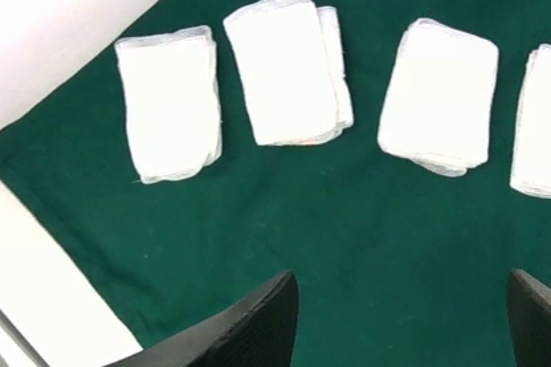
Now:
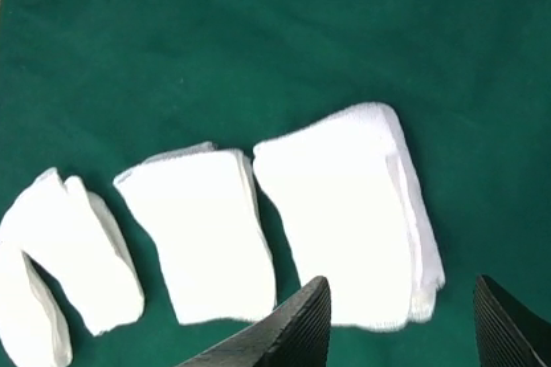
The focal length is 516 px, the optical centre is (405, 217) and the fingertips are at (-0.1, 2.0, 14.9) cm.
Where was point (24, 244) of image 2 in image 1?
[238, 43]
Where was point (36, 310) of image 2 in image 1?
[209, 105]
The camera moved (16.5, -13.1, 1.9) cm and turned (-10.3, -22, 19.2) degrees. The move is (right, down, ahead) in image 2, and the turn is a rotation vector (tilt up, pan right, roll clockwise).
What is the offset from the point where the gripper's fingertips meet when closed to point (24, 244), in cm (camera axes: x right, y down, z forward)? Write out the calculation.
In image 1: (238, 43)
Lens distortion: small
Without the rotation = (238, 43) rotated by (10.3, 22, -19.2) degrees = (371, -17)
Shift in x = 371 - 24 = 347 px
Pixels from centre = 371 - 405 = -34 px
Depth = (focal length * move right - pixels from centre * move ahead) / shift = (516 * 16.5 - (-34) * 1.9) / 347 = (8514 - (-64.6)) / 347 = 8578.6 / 347 = 24.7 cm
Right of the camera ~ -18.6 cm
Down from the camera ~ 1.3 cm
From the fingertips = (right, down, depth) - fingertips = (-18.6, 1.3, 24.7) - (-0.1, 2.0, 14.9) = (-18.5, -0.7, 9.8) cm
If I closed now, would that point be between the fingertips? no
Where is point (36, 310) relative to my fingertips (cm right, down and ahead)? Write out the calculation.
In image 1: (209, 105)
Lens distortion: small
Without the rotation = (209, 105) rotated by (10.3, 22, -19.2) degrees = (369, 54)
Shift in x = 369 - 36 = 333 px
Pixels from centre = 369 - 405 = -36 px
Depth = (focal length * move right - pixels from centre * move ahead) / shift = (516 * 16.5 - (-36) * 1.9) / 333 = (8514 - (-68.4)) / 333 = 8582.4 / 333 = 25.8 cm
Right of the camera ~ -18.8 cm
Down from the camera ~ 4.8 cm
From the fingertips = (right, down, depth) - fingertips = (-18.8, 4.8, 25.8) - (-0.1, 2.0, 14.9) = (-18.7, 2.8, 10.9) cm
If I closed now, would that point be between the fingertips? no
